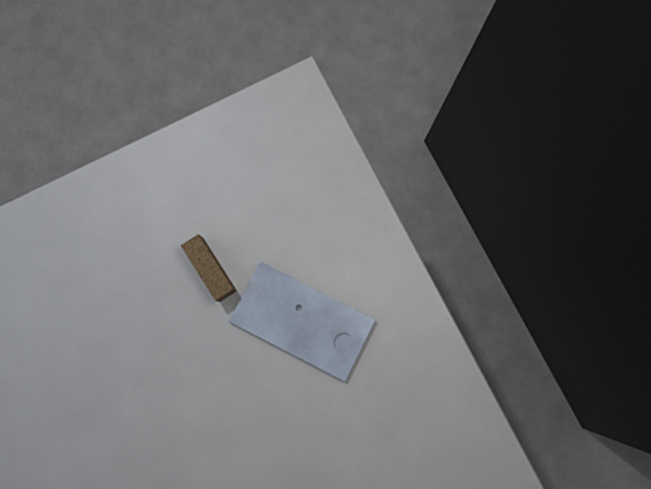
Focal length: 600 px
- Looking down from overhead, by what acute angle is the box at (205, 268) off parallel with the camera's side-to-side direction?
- ~57 degrees
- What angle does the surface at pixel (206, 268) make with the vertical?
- ~90 degrees
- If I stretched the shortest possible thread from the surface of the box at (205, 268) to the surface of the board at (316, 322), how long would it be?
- ~1.0 centimeters
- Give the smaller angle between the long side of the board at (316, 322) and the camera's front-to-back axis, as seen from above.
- ~62 degrees
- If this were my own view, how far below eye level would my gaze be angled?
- ~82 degrees
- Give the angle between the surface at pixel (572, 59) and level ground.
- ~90 degrees
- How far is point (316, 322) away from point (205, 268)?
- ~15.4 centimeters
